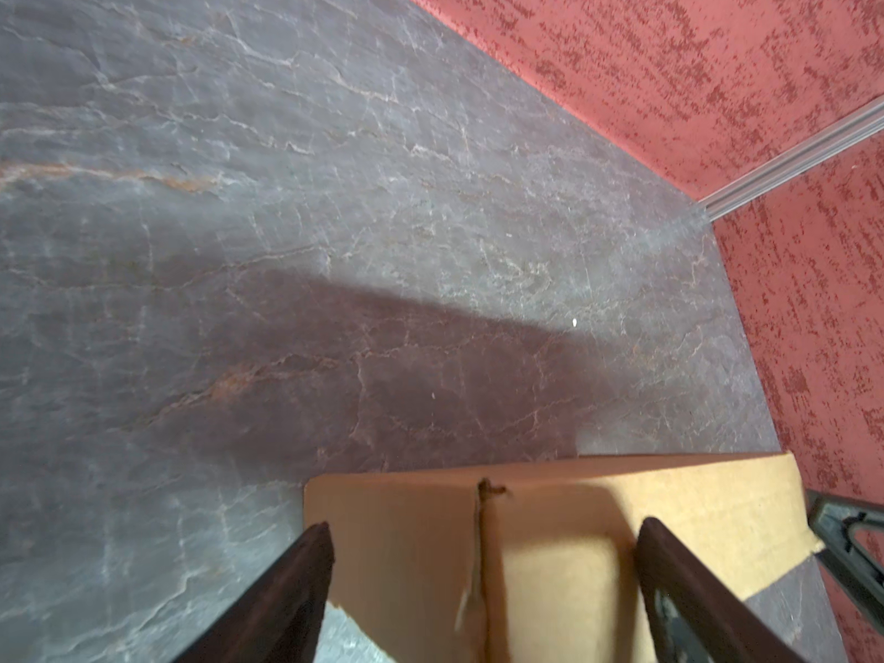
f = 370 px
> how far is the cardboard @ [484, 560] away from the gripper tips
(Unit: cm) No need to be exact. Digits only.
2
